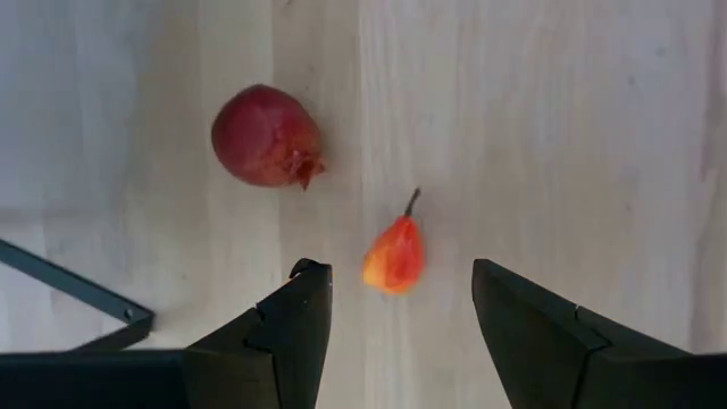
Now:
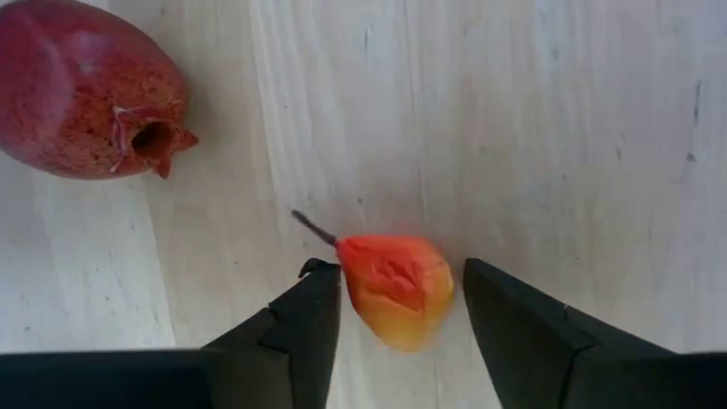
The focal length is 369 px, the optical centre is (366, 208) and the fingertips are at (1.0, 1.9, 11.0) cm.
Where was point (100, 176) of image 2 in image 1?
[272, 186]
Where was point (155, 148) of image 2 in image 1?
[302, 172]
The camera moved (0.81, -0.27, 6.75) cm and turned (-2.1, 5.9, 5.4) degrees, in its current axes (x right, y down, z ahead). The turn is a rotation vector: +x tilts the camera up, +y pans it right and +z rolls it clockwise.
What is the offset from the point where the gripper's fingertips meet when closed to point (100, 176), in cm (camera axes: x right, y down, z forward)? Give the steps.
Same point in image 1: (272, 186)
Lens distortion: small
With the camera's turn undone = (272, 186) rotated by (2.1, -5.9, -5.4) degrees = (228, 183)
Parallax in x = 228 - 100 = 128 px
Pixels from centre = 228 - 366 = -138 px
Depth = (focal length × move right - pixels from centre × move ahead) / parallax = (369 × 0.81 - (-138) × 6.75) / 128 = (298.89 - (-931.5)) / 128 = 1230.39 / 128 = 9.6 cm
Right of the camera = (x - centre x) × depth / focal length = (100 - 366) × 9.6 / 369 = -6.9 cm
Down from the camera = (y - centre y) × depth / focal length = (176 - 208) × 9.6 / 369 = -0.8 cm
From the fingertips = (right, down, depth) - fingertips = (-6.9, -0.8, 9.6) - (1.0, 1.9, 11.0) = (-7.9, -2.7, -1.4) cm
Would closing now pinch that exact spot? no
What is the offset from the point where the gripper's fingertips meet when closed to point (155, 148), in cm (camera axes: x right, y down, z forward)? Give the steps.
Same point in image 1: (302, 172)
Lens distortion: small
With the camera's turn undone = (302, 172) rotated by (2.1, -5.9, -5.4) degrees = (258, 165)
Parallax in x = 258 - 155 = 103 px
Pixels from centre = 258 - 366 = -108 px
Depth = (focal length × move right - pixels from centre × move ahead) / parallax = (369 × 0.81 - (-108) × 6.75) / 103 = (298.89 - (-729)) / 103 = 1027.89 / 103 = 10.0 cm
Right of the camera = (x - centre x) × depth / focal length = (155 - 366) × 10.0 / 369 = -5.7 cm
Down from the camera = (y - centre y) × depth / focal length = (148 - 208) × 10.0 / 369 = -1.6 cm
From the fingertips = (right, down, depth) - fingertips = (-5.7, -1.6, 10.0) - (1.0, 1.9, 11.0) = (-6.7, -3.5, -1.0) cm
Would closing now pinch that exact spot? no
